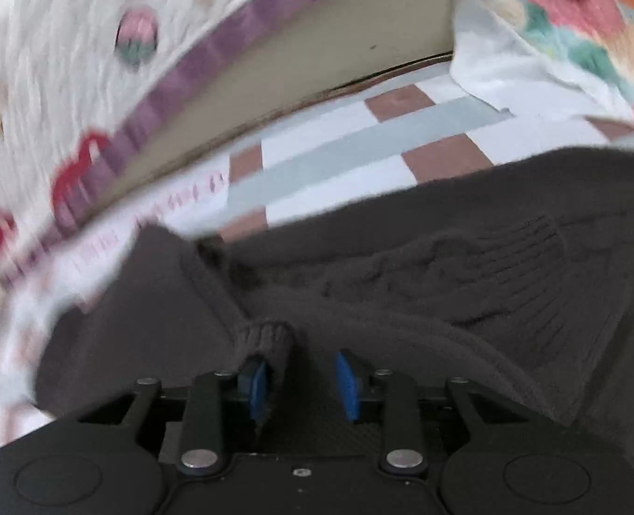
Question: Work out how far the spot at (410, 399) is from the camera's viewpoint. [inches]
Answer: 3.0 in

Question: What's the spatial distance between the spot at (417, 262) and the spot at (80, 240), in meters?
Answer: 0.519 m

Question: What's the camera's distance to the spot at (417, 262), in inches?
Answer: 7.9 in

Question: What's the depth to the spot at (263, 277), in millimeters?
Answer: 238 mm

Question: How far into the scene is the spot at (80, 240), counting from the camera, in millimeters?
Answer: 468 mm

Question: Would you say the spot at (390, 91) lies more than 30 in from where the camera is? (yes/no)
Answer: No

